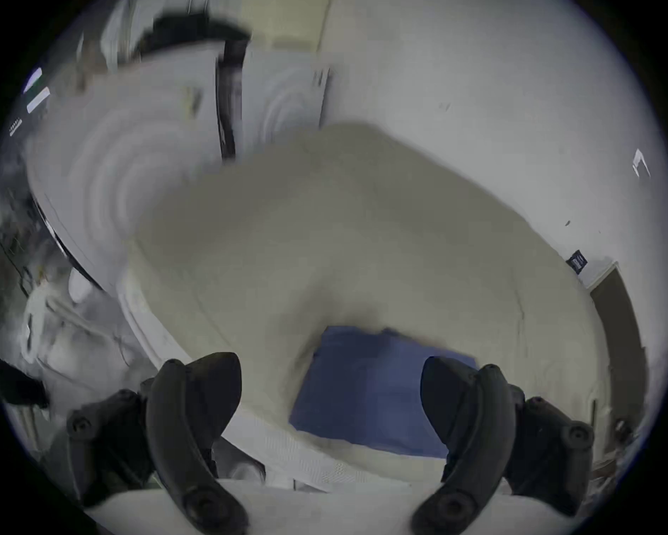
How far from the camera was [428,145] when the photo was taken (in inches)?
34.35

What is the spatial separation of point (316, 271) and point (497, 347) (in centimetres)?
40.4

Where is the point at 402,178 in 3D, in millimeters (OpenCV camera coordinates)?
(228, -296, 600)

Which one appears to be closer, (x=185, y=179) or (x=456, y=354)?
(x=456, y=354)

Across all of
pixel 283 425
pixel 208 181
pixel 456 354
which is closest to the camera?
pixel 283 425

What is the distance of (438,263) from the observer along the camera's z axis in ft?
1.308

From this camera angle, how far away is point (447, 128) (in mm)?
756

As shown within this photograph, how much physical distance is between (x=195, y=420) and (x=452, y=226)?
2.022 ft

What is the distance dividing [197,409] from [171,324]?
11.56 inches

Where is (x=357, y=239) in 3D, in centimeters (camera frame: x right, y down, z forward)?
(4.6, -5.5, 39.5)

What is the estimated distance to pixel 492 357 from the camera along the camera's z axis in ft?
0.952

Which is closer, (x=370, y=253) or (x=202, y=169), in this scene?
(x=370, y=253)

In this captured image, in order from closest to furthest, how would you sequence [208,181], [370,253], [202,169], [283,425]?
[283,425]
[370,253]
[208,181]
[202,169]

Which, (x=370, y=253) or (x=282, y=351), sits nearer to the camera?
(x=282, y=351)

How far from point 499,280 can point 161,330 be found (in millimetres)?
752

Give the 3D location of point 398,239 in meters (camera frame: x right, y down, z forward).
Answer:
(0.139, -0.060, 0.416)

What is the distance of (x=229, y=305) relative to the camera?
27.5 cm

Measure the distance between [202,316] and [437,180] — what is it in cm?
86.5

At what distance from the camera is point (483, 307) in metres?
0.354

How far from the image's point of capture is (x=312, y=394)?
0.207 metres

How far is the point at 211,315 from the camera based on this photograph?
0.262m

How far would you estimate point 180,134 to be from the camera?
36.4 cm

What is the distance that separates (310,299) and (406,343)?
0.161 metres
